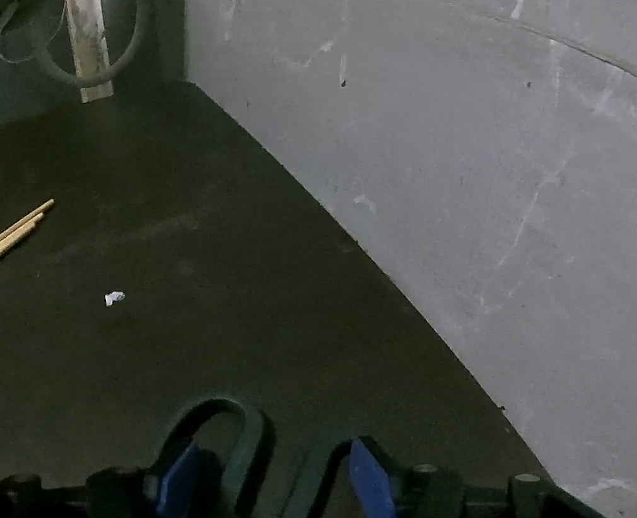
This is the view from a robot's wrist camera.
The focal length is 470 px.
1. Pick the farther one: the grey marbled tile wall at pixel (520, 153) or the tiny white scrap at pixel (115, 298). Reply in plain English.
The tiny white scrap lies farther out.
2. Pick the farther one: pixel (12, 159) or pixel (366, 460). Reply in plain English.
Pixel (12, 159) lies farther out.
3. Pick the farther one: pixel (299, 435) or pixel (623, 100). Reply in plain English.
Pixel (299, 435) lies farther out.
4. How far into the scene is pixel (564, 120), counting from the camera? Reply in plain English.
Roughly 131mm.
